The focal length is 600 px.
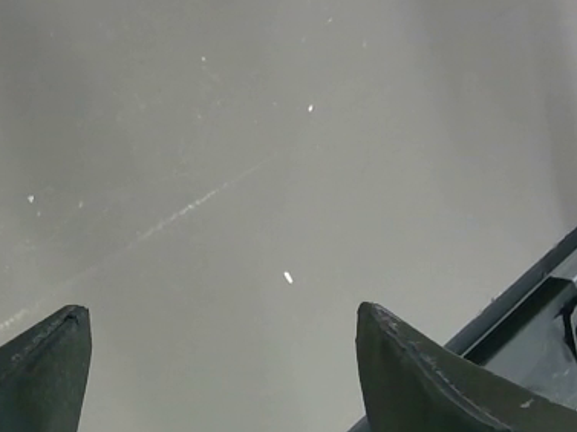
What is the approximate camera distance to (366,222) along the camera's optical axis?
353 millimetres

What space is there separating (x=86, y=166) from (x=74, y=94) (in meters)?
0.030

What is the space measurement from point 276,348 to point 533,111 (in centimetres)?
24.3

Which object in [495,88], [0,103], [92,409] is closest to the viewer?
[0,103]

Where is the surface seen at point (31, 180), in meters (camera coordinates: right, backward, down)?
(-0.106, -0.237, -0.015)

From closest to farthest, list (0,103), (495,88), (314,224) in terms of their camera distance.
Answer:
1. (0,103)
2. (314,224)
3. (495,88)

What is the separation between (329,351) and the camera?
0.354m

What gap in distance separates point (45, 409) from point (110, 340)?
169mm

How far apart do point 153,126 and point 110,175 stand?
3.0 cm

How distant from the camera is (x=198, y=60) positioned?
27.4 cm

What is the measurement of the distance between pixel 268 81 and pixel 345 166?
6.8 cm

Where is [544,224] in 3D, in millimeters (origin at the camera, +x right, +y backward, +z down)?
(185, -459, 7)

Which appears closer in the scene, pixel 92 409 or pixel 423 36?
pixel 92 409

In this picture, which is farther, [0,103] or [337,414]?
[337,414]

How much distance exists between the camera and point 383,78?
0.342 meters

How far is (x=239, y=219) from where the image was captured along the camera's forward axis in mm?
301

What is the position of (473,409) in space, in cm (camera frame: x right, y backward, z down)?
(2.6, -8.5, 2.7)

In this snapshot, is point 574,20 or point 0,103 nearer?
point 0,103

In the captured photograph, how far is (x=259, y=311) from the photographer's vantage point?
0.318 metres

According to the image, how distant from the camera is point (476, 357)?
444 millimetres

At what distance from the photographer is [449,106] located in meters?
0.377

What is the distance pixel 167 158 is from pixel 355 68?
0.391ft

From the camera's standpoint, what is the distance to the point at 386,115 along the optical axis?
1.142 feet
